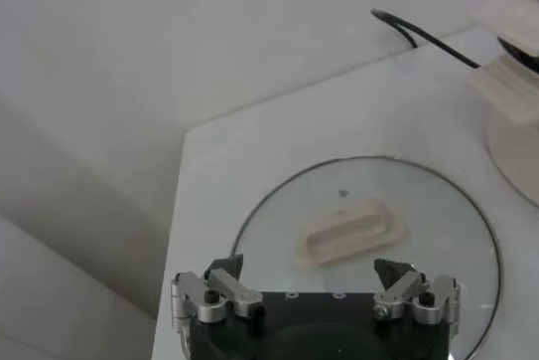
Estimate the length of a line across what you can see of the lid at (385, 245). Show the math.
Physical size ≈ 27.1 cm
Edges: (263, 199), (500, 289)
Size in pixels = √((500 − 263)² + (289 − 199)²) = 254 px
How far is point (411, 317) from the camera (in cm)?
14.7
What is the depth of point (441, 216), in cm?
33.8
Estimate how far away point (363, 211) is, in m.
0.301
